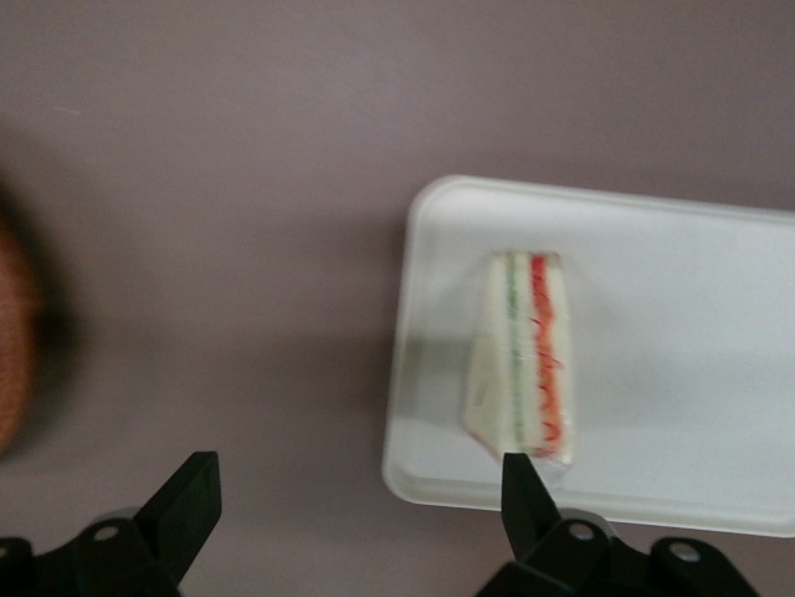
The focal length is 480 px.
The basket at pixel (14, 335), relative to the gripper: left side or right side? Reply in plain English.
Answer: With respect to the fingers, the basket at pixel (14, 335) is located on the left.
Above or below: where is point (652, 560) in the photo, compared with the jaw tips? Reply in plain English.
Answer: Point (652, 560) appears below the jaw tips in the photo.
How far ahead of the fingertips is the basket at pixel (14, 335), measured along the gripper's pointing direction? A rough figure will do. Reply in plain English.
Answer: Counting only the direction the gripper points, the basket at pixel (14, 335) is ahead of the jaw tips by 6 inches.
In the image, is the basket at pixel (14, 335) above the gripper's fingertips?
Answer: Yes.
